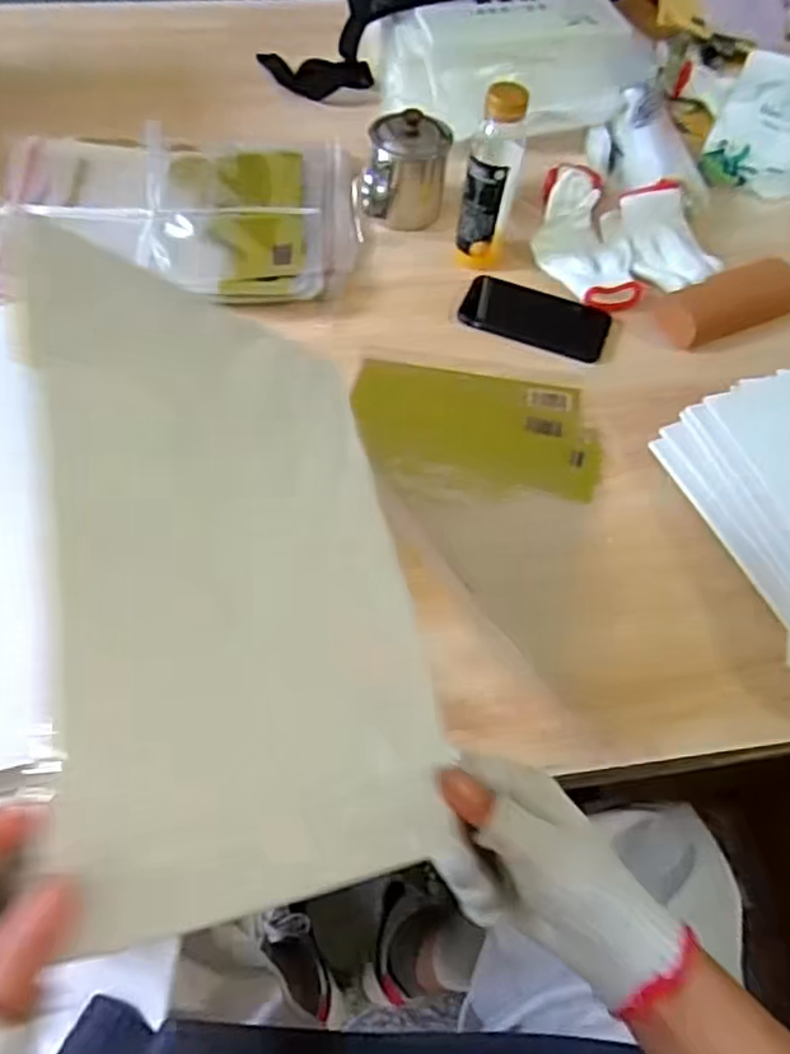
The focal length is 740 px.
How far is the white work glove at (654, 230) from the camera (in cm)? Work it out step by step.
Edge pixels: (630, 190), (682, 290)
Actual size ≈ 12.4 cm
Size in pixels = √((682 − 630)² + (290 − 190)²) = 113 px
Depth = focal length × actual size ÷ size in pixels = 740 × 12.4 ÷ 113 = 81.2 cm
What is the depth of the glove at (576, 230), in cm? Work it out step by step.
Edge pixels: (555, 166), (613, 312)
Actual size ≈ 17.6 cm
Size in pixels = √((613 − 555)² + (312 − 166)²) = 157 px
Depth = focal length × actual size ÷ size in pixels = 740 × 17.6 ÷ 157 = 83.0 cm
